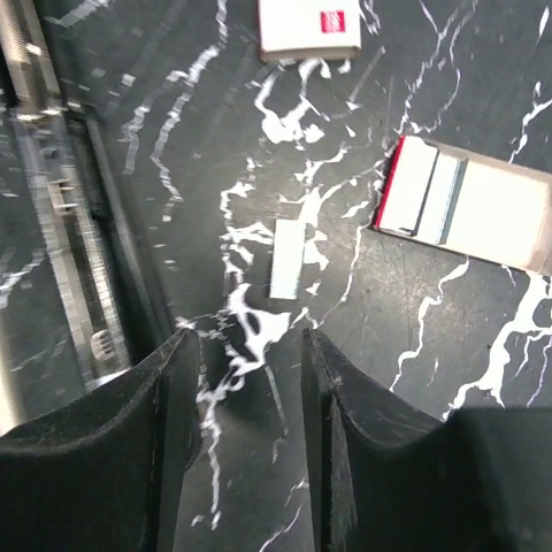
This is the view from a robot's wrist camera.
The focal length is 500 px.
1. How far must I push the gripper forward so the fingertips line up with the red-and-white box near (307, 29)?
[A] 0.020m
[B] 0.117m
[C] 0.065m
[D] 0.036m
[B]
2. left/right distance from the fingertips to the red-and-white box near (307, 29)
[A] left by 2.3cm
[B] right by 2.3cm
[B]
